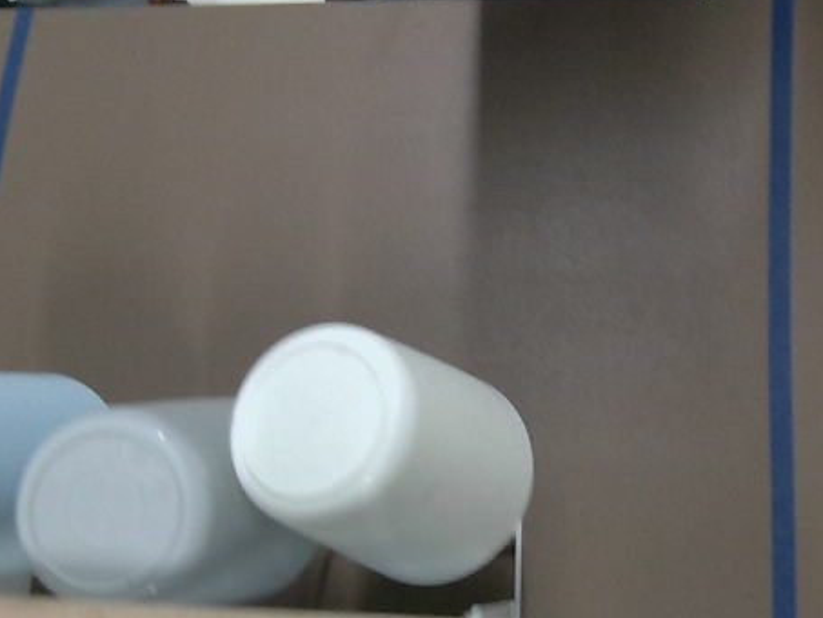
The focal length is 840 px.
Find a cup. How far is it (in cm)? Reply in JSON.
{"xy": [373, 446], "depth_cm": 22.4}
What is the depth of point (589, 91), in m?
0.42
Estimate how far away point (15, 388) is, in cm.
28.1
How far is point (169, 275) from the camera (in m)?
0.42
